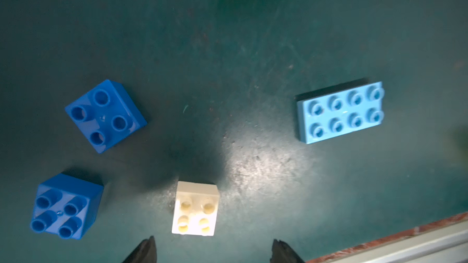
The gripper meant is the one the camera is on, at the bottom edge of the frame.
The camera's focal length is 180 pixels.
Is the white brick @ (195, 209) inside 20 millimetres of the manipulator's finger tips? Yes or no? no
